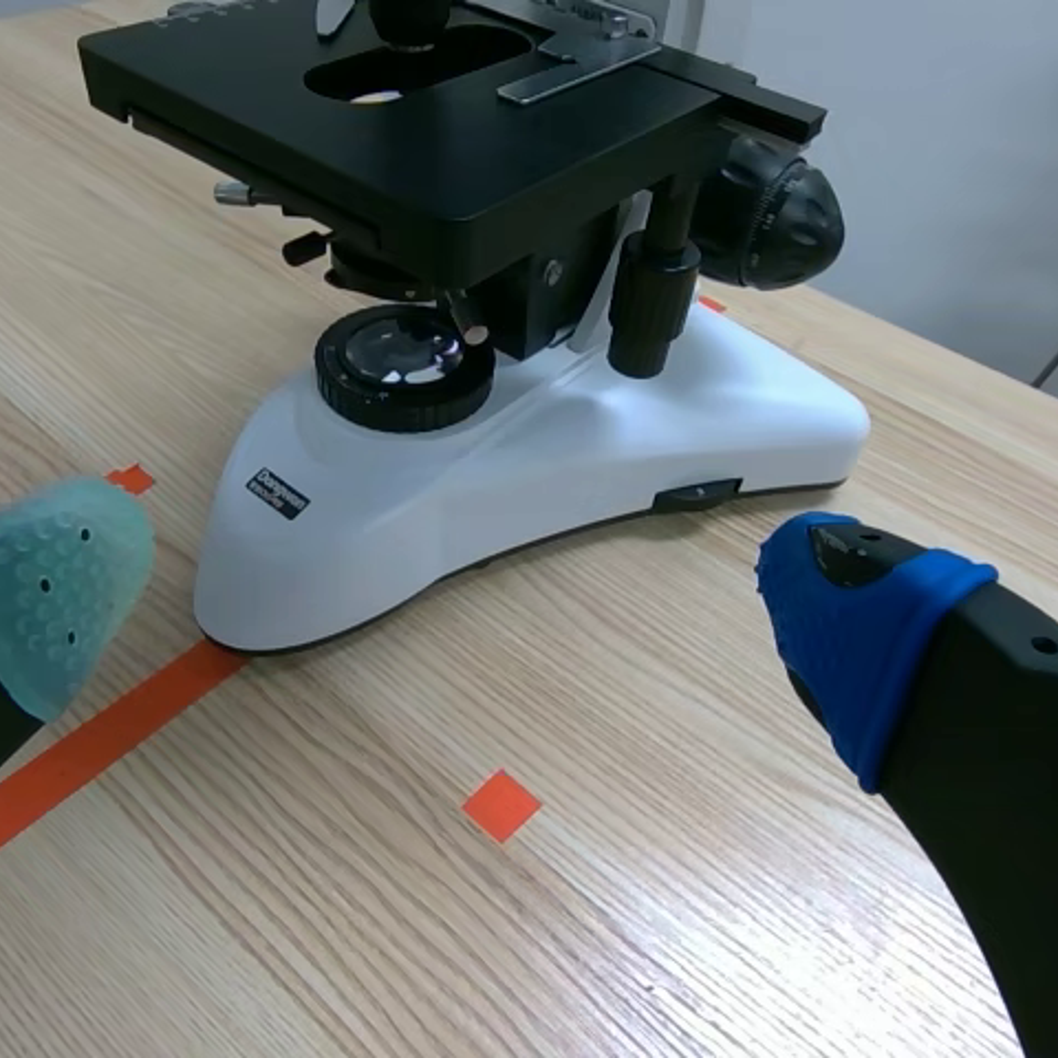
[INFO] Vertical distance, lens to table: 0.272 m.
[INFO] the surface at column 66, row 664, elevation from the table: 0.180 m.
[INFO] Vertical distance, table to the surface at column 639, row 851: 0.000 m.
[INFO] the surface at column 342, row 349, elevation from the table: 0.090 m.
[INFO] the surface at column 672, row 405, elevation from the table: 0.060 m.
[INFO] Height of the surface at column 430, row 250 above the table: 0.177 m.
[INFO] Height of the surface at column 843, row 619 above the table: 0.195 m.
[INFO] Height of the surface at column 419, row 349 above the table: 0.092 m.
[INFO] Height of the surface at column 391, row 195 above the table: 0.185 m.
